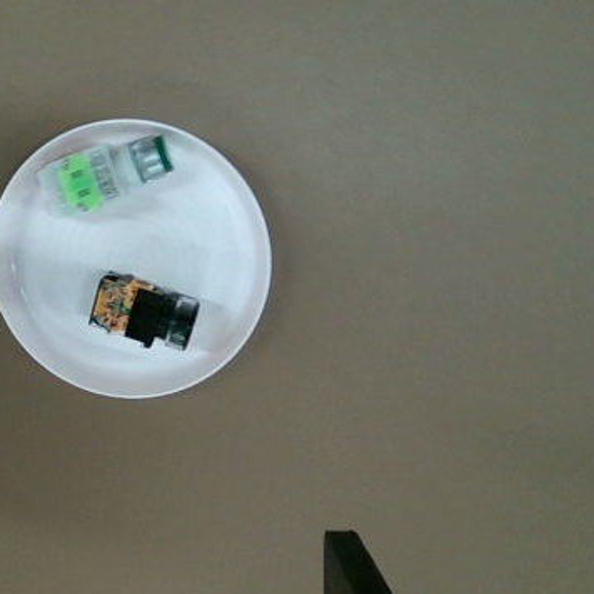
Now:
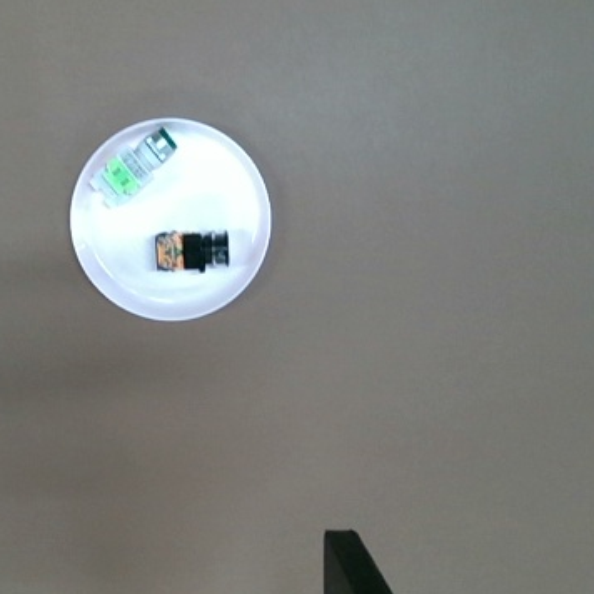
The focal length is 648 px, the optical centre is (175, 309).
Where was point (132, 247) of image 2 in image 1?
[69, 277]
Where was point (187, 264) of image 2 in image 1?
[130, 331]
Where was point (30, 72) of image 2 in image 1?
out of view
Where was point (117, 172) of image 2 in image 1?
[78, 176]
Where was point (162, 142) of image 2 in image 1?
[153, 156]
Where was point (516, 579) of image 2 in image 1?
out of view
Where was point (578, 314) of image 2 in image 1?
[593, 549]
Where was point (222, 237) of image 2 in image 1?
[190, 311]
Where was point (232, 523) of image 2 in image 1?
out of view
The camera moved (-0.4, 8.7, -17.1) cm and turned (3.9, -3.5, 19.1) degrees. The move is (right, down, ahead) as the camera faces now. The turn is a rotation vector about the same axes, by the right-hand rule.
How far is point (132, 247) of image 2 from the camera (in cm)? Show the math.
Match in image 1: (69, 277)
Lens distortion: small
With the camera's turn undone = (69, 277) rotated by (-3.9, 3.5, -19.1) degrees = (111, 350)
Shift in y = 350 - 247 = 103 px
Pixels from centre = 350 - 309 = 41 px
Depth = (focal length · move down - pixels from centre · move ahead) / shift = (648 · 8.7 - 41 · (-17.1)) / 103 = (5637.6 - (-701.1)) / 103 = 6338.7 / 103 = 61.5 cm
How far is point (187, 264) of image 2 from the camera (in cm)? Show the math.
Match in image 1: (130, 331)
Lens distortion: small
With the camera's turn undone = (130, 331) rotated by (-3.9, 3.5, -19.1) degrees = (186, 381)
Shift in y = 381 - 264 = 117 px
Pixels from centre = 381 - 309 = 72 px
Depth = (focal length · move down - pixels from centre · move ahead) / shift = (648 · 8.7 - 72 · (-17.1)) / 117 = (5637.6 - (-1231.2)) / 117 = 6868.8 / 117 = 58.7 cm
